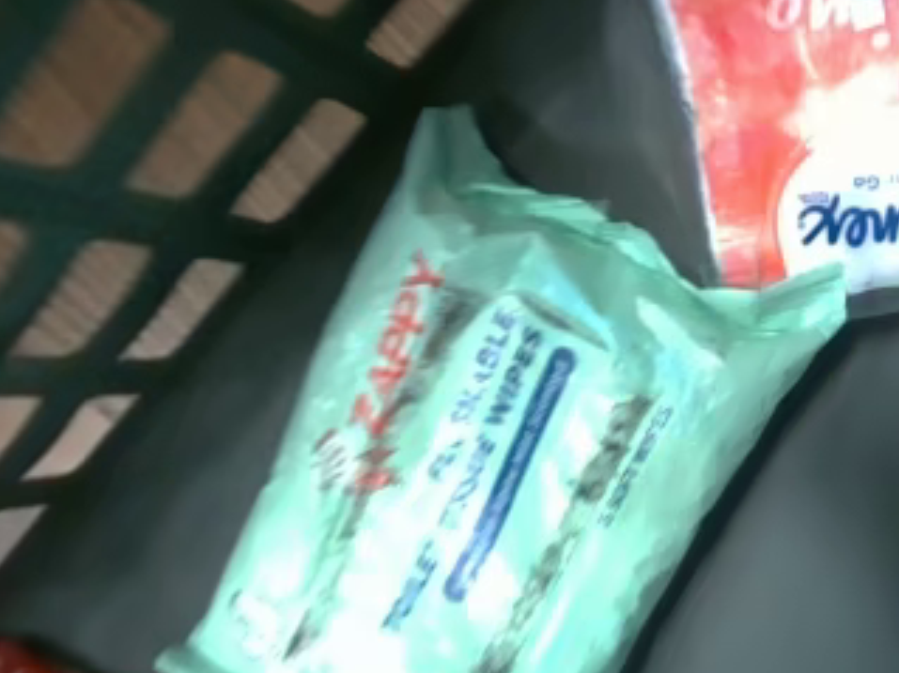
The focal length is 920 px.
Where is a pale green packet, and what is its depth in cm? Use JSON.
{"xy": [545, 390], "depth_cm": 14.6}
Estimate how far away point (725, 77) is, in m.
0.129
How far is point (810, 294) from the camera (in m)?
0.133
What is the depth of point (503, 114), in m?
0.160
